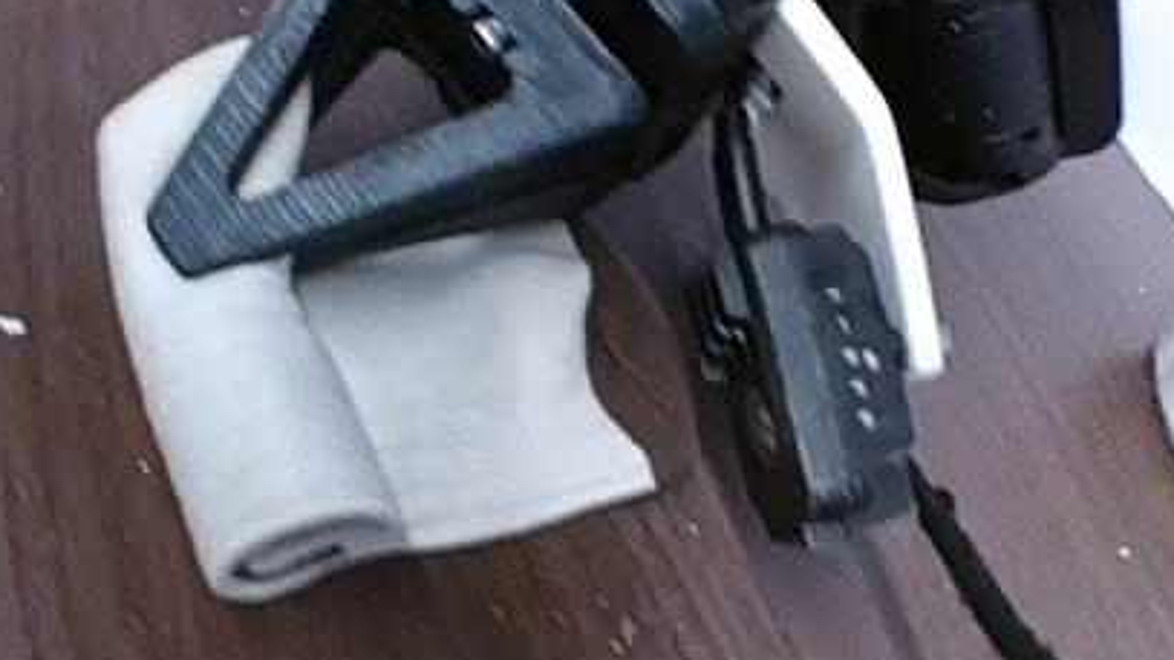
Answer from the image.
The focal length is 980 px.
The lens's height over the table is 14.7 centimetres.
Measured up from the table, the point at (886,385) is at 6.0 centimetres.
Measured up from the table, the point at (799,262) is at 6.3 centimetres.
